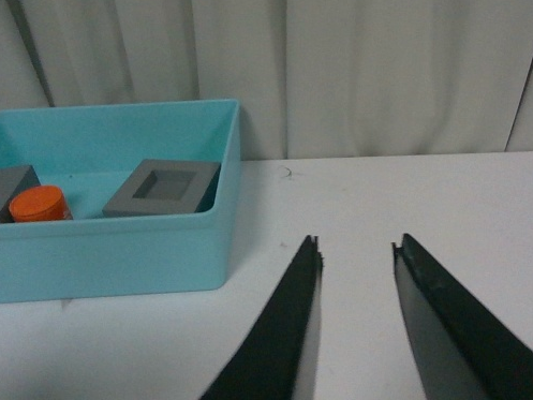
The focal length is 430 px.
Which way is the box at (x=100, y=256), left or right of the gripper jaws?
left

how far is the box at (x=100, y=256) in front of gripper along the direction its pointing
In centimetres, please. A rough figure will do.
20

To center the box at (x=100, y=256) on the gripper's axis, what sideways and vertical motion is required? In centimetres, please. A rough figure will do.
19 left; 20 down

